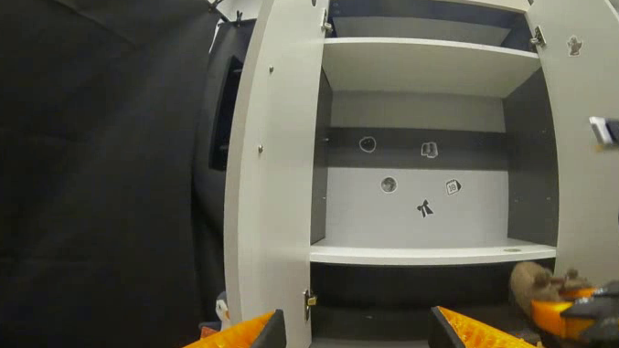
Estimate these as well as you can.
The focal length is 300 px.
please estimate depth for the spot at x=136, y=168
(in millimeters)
723
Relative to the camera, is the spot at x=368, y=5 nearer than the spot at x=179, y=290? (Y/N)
Y.
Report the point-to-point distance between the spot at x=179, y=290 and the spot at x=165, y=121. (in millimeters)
595
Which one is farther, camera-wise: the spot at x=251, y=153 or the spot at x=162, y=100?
spot at x=162, y=100
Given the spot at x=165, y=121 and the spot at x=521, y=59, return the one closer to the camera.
spot at x=521, y=59
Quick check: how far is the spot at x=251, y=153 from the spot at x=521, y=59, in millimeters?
563
